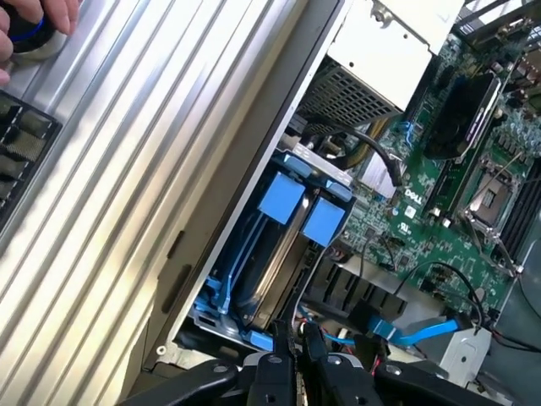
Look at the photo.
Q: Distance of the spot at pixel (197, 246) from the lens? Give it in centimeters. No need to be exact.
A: 21cm
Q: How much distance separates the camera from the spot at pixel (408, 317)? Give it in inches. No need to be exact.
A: 16in
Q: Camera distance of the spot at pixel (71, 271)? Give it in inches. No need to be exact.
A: 13in
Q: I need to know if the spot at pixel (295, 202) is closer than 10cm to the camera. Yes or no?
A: no
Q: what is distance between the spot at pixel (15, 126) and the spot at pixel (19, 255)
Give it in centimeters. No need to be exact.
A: 12cm
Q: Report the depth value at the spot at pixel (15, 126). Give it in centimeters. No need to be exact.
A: 27cm
